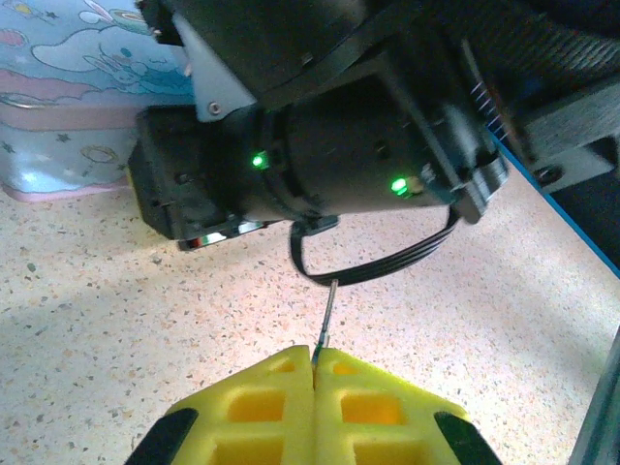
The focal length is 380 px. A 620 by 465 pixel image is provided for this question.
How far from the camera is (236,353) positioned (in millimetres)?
227

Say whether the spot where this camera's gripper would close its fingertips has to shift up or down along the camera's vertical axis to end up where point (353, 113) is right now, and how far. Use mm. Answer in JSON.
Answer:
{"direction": "up", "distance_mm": 70}

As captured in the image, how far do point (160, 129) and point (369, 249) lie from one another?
0.23 meters

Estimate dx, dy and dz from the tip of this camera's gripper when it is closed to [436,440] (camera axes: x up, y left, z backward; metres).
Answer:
(0.003, -0.018, 0.037)

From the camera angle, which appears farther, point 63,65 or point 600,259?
point 600,259

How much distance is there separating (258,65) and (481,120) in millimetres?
69

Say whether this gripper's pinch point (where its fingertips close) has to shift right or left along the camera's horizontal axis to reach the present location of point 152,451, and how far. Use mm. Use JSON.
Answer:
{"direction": "left", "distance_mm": 24}

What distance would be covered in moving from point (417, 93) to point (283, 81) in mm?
37

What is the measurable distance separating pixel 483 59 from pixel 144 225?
0.725 feet

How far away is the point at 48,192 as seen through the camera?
0.710 feet

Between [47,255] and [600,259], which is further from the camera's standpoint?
[600,259]

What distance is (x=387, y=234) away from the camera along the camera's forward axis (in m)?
0.37

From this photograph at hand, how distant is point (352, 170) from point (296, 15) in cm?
5.0

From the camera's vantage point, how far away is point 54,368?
0.18 m

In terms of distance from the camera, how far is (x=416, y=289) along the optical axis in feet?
1.12

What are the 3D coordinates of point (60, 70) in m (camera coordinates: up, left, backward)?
(0.082, 0.126, -0.189)

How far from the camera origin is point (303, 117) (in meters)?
0.13

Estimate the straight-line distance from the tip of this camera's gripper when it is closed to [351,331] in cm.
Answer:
19.1

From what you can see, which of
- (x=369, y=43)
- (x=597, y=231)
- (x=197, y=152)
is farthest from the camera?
(x=597, y=231)

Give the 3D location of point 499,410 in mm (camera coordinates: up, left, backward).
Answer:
(-145, -154, -303)

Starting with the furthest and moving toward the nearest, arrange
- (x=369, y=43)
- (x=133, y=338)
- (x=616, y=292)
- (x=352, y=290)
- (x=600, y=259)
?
1. (x=600, y=259)
2. (x=616, y=292)
3. (x=352, y=290)
4. (x=133, y=338)
5. (x=369, y=43)

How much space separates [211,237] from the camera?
0.19 metres

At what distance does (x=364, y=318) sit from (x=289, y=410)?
23.4cm

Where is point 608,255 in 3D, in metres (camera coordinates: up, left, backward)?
(-0.041, -0.521, -0.649)

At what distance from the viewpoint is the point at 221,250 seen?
10.44 inches

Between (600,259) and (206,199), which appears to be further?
(600,259)

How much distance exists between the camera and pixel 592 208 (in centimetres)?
65.3
